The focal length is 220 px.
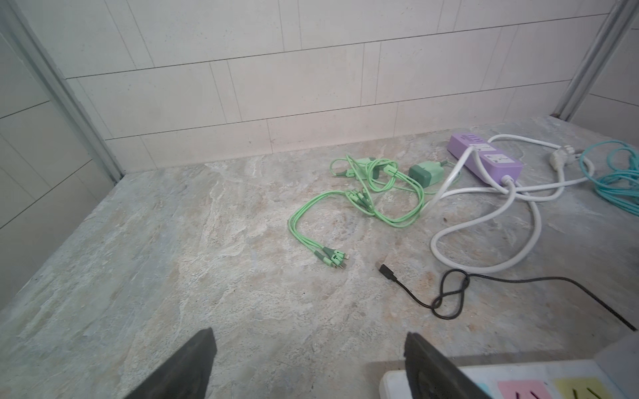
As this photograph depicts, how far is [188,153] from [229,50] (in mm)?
256

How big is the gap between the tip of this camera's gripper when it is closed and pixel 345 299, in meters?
0.185

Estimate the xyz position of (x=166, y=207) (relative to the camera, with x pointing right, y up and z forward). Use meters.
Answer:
(-0.276, 0.009, 0.433)

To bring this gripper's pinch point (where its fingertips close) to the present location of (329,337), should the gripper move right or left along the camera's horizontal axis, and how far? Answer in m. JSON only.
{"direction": "right", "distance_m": 0.023}

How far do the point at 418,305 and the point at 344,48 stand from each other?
493mm

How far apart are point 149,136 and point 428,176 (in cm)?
63.0

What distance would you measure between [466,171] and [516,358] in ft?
1.071

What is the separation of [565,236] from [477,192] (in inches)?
4.72

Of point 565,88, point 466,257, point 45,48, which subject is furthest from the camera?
point 565,88

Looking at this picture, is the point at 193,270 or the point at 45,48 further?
the point at 45,48

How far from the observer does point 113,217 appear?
0.426m

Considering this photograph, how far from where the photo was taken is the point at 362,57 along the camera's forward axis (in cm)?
49.8

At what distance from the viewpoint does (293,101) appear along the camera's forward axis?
536mm

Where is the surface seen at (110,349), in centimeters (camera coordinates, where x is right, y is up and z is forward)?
(-22.1, -14.2, 24.8)

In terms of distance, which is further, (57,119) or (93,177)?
(93,177)

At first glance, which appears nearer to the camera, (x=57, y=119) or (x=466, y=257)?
(x=466, y=257)

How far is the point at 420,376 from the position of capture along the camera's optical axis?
0.077 m

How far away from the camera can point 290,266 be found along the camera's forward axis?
1.012 feet

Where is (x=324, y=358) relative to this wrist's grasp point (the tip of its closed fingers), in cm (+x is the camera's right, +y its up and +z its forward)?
(1.7, -8.6, 13.0)

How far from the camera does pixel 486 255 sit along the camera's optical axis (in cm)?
29.6

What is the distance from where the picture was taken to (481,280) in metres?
0.271

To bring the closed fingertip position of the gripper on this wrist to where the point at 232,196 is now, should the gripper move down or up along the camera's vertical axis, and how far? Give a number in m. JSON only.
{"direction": "up", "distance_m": 0.081}

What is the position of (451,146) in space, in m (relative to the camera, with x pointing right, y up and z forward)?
(0.314, 0.135, 0.489)

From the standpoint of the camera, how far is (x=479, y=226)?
0.334m

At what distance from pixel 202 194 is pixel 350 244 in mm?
319

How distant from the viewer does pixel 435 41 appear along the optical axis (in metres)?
0.494

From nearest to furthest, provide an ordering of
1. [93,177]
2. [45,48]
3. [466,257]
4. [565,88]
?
[466,257] → [45,48] → [93,177] → [565,88]
